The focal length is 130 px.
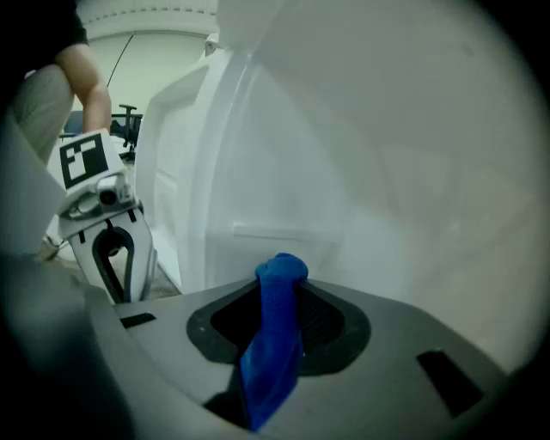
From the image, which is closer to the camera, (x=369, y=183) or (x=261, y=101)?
(x=261, y=101)

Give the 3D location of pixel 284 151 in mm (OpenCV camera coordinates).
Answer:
(6, -52, 95)

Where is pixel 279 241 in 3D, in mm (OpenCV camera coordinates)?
(4, 23, 124)

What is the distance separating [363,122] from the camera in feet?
0.31

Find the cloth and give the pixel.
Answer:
(278, 339)

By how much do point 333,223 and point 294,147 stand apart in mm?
89

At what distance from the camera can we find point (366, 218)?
0.14m

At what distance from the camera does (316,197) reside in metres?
0.12

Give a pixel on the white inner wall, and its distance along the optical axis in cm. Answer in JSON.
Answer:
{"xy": [388, 189], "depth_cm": 11.8}

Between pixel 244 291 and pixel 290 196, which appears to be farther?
pixel 290 196

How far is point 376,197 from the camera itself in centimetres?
12.9

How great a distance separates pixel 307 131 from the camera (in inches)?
3.64

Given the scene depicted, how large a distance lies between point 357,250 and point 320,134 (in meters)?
0.14

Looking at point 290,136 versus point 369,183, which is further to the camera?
point 369,183

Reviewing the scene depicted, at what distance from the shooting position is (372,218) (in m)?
0.14

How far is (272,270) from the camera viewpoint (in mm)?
96

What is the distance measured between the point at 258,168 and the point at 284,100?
2.28 inches

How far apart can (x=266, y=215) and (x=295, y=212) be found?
0.03 metres

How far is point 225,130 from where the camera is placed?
0.301 feet
